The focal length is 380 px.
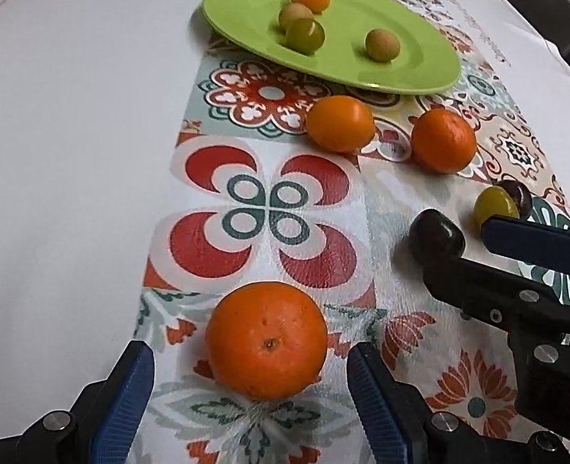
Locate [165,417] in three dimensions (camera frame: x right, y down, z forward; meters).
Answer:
(-0.042, 0.066, 0.118)

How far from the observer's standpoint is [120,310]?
0.448 ft

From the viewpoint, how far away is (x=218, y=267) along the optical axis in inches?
6.13

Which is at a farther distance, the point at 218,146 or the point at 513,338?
the point at 218,146

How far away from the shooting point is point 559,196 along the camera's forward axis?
0.244m

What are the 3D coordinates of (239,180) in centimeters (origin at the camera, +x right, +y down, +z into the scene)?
(-2.2, -2.5, 18.3)

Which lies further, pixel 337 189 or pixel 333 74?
pixel 333 74

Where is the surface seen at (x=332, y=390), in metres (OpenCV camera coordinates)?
(0.019, 0.061, 0.136)

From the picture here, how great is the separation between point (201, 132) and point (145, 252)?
0.258ft

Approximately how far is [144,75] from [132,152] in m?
0.074

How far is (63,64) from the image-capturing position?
0.218 m

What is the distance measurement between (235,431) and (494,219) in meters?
0.144

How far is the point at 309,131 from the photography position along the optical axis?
0.197 metres

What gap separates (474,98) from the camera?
0.289 m

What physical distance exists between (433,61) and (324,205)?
0.626 feet

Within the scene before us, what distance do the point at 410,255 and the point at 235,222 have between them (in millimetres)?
86

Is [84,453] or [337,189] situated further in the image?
[337,189]

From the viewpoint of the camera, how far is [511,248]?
0.153 m

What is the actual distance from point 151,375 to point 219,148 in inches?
4.82

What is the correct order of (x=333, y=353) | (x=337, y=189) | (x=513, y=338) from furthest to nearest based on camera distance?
(x=337, y=189) → (x=333, y=353) → (x=513, y=338)

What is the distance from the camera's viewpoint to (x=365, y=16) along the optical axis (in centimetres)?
32.0

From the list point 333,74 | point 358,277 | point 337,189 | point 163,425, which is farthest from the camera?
point 333,74

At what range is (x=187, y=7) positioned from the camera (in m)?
0.286
